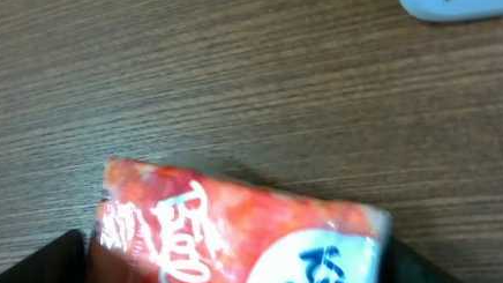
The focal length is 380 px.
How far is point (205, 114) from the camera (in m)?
0.13
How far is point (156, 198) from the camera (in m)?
0.09
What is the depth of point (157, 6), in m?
0.15
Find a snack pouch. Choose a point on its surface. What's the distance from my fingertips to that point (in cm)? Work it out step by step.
Where the fingertips would meet: at (227, 248), depth ≈ 9.5 cm
Snack pouch: at (217, 250), depth ≈ 7.7 cm
Forward = object depth - fingertip depth = 7.7 - 9.5 = -1.8 cm
Right of the fingertips ≈ -0.2 cm
Down from the fingertips ≈ -0.6 cm
Total distance = sqrt(forward^2 + right^2 + down^2) = sqrt((-1.8)^2 + (-0.2)^2 + (-0.6)^2) = 1.9 cm
